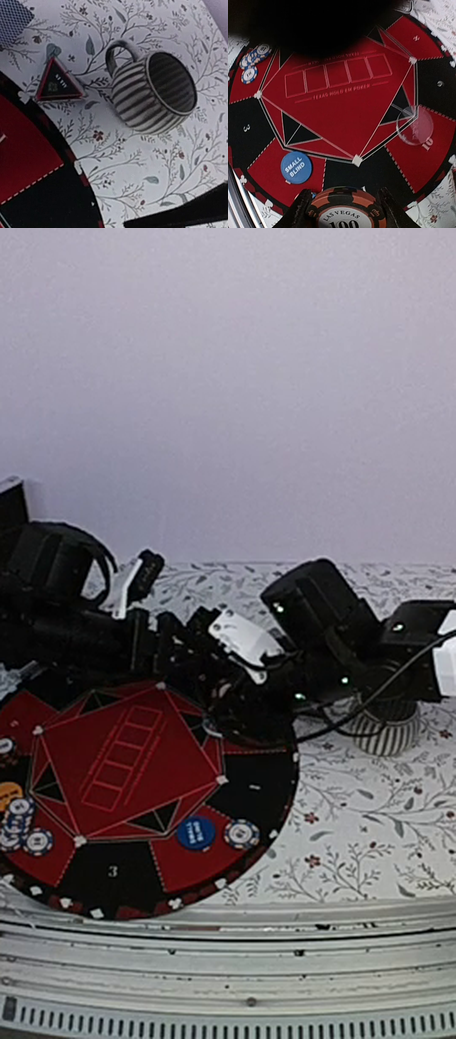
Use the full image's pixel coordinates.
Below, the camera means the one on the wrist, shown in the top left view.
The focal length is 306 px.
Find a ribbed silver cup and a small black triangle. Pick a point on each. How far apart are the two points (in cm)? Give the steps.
Ribbed silver cup: at (152, 92), depth ≈ 32.6 cm
Small black triangle: at (58, 84), depth ≈ 34.1 cm
Difference across the image ≈ 10.5 cm
Depth difference = 34.1 − 32.6 = 1.5 cm
Straight-line distance = √(difference across the image² + depth difference²) = √(10.5² + 1.5²) = 10.6 cm
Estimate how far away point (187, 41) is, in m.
0.542
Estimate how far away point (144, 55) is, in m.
0.344
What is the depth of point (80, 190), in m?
0.323
